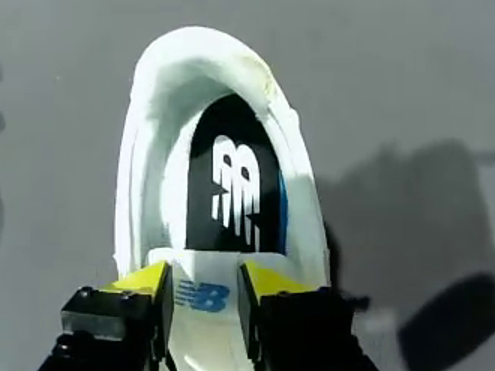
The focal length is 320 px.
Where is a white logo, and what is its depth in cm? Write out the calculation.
Position in the image: (236, 171)
Endpoints: (221, 193), (258, 193)
Size in pixels = 258 - 221 = 37 px
Real size ≈ 1.9 cm
Distance = focal length × real size / size in pixels = 320 × 1.9 / 37 = 16.4 cm
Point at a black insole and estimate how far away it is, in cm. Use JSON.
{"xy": [236, 202], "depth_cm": 15.7}
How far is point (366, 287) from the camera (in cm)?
18.5
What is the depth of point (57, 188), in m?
0.22
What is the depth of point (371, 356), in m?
0.17
